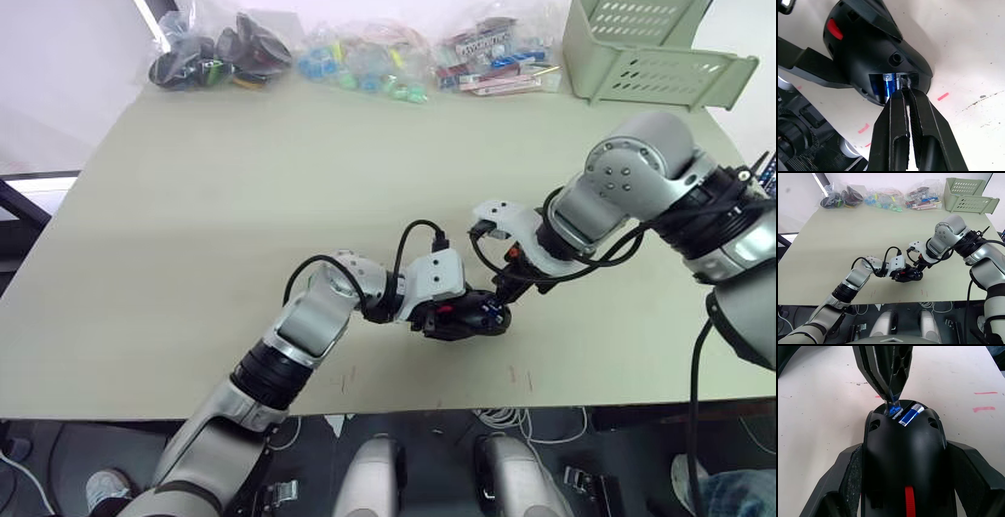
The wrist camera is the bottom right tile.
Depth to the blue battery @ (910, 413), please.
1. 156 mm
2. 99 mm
2
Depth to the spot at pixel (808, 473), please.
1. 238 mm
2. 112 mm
2
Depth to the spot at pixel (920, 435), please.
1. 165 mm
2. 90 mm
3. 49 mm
2
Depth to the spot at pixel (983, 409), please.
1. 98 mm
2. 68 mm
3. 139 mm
3
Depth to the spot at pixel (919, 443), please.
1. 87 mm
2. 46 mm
1
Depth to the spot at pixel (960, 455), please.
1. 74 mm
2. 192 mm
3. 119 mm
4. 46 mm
1
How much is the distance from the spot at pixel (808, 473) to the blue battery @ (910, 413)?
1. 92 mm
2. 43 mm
1
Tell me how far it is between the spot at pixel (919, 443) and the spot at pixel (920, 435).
6 mm.
